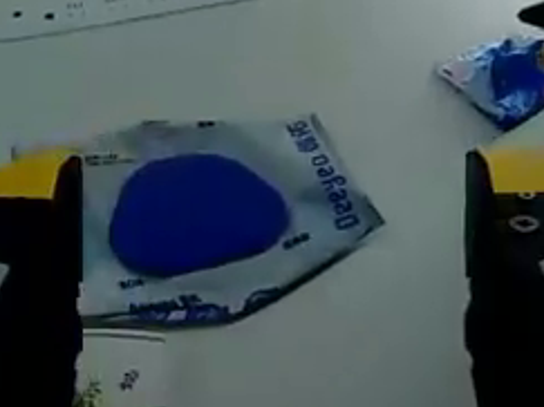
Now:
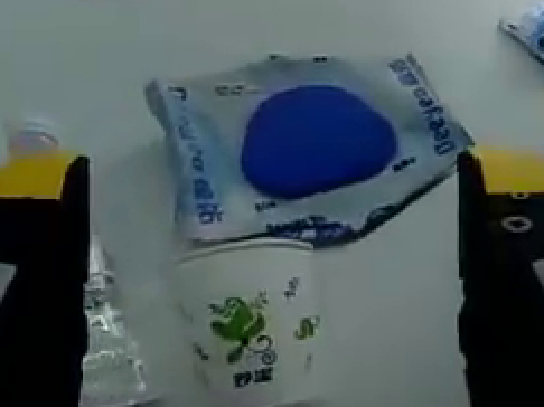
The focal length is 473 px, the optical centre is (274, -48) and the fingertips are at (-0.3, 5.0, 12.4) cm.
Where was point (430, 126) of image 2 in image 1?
[330, 198]
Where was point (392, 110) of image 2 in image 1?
[286, 181]
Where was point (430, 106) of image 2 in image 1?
[331, 175]
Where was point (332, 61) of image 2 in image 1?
[220, 126]
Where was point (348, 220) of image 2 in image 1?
[225, 301]
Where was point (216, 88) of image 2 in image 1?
[86, 157]
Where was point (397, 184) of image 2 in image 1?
[285, 263]
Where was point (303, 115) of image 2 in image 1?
[181, 186]
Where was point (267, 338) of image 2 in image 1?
out of view
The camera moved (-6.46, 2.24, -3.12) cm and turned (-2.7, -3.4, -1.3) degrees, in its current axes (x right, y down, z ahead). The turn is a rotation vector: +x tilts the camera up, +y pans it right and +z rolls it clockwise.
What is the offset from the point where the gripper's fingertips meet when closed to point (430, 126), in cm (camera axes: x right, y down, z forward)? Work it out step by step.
In image 1: (330, 198)
Lens distortion: too large to triangulate
Depth ≈ 32.0 cm
Right of the camera ≈ 11.6 cm
Down from the camera ≈ 12.9 cm
Offset = (right, down, depth) - fingertips = (11.6, 12.9, 32.0) - (-0.3, 5.0, 12.4) = (11.9, 7.9, 19.6) cm
Between the fingers? no
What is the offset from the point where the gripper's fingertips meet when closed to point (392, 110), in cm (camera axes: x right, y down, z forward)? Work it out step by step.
In image 1: (286, 181)
Lens distortion: too large to triangulate
Depth ≈ 32.5 cm
Right of the camera ≈ 8.6 cm
Down from the camera ≈ 11.6 cm
Offset = (right, down, depth) - fingertips = (8.6, 11.6, 32.5) - (-0.3, 5.0, 12.4) = (8.9, 6.6, 20.1) cm
Between the fingers? no
